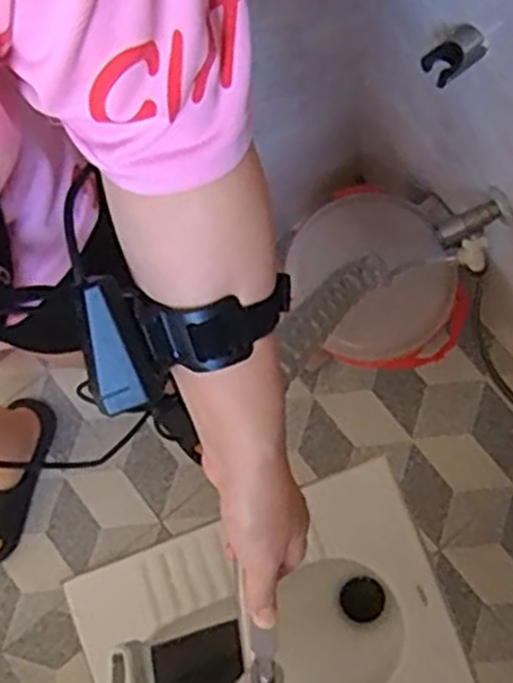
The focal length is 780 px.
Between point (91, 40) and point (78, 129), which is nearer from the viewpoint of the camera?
point (91, 40)

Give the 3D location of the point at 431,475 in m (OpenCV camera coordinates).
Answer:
(0.257, 0.194, 1.125)

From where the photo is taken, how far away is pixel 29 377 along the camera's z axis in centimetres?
120.9

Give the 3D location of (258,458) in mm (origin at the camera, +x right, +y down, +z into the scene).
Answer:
(2, 64, 431)

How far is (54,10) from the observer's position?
26.6 centimetres

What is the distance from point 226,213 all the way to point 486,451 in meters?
0.858

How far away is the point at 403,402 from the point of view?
114.3 cm

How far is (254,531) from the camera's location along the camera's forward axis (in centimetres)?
44.7

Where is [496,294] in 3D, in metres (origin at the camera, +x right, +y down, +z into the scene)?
(0.328, -0.064, 1.036)

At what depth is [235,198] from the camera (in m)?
0.368

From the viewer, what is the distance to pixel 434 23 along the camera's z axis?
2.244ft

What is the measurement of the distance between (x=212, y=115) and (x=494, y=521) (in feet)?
3.003

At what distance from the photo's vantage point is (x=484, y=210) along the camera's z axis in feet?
2.631

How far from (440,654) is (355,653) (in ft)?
0.619

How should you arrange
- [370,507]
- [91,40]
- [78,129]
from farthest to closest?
1. [370,507]
2. [78,129]
3. [91,40]

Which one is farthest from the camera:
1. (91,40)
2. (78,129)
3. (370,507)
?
(370,507)

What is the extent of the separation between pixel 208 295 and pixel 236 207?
4.7cm

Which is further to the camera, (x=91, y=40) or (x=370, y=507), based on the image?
(x=370, y=507)

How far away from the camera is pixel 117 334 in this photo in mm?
404

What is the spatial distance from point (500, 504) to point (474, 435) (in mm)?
104

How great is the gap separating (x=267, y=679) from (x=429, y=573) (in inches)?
27.06

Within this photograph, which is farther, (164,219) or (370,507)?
(370,507)

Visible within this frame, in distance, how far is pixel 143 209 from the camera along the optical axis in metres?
0.374
